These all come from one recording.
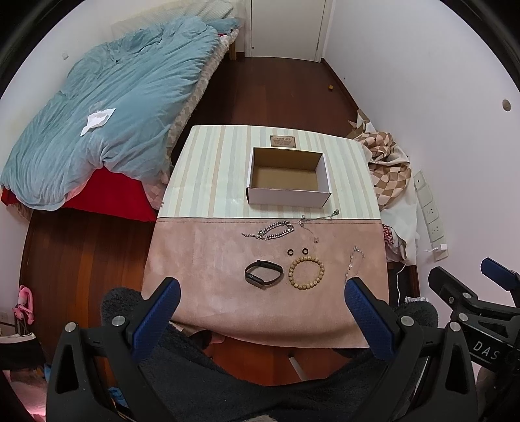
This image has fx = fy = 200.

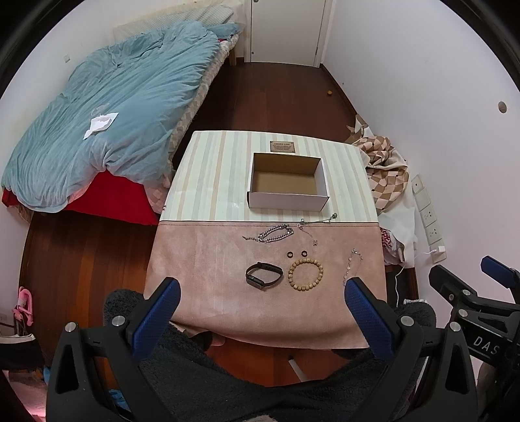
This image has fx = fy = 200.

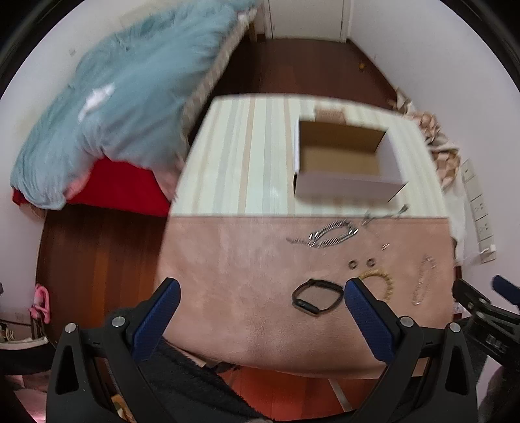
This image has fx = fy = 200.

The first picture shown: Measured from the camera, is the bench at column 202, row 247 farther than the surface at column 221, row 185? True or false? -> False
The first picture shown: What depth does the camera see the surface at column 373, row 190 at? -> The z-distance from the camera to the surface at column 373, row 190 is 0.505 m.
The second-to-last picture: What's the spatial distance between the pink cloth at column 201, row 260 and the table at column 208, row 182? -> The direct distance between the pink cloth at column 201, row 260 and the table at column 208, row 182 works out to 0.210 m.
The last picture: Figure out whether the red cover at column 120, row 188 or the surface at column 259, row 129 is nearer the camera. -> Of the red cover at column 120, row 188 and the surface at column 259, row 129, the one nearer the lens is the surface at column 259, row 129.
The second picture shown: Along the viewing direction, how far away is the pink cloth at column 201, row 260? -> The z-distance from the camera to the pink cloth at column 201, row 260 is 0.422 m.
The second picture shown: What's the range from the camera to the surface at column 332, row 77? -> The estimated depth of the surface at column 332, row 77 from the camera is 1.645 m.
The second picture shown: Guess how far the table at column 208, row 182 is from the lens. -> The table at column 208, row 182 is at a depth of 0.513 m.
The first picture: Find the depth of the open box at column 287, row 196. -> The camera is separated from the open box at column 287, row 196 by 0.433 m.
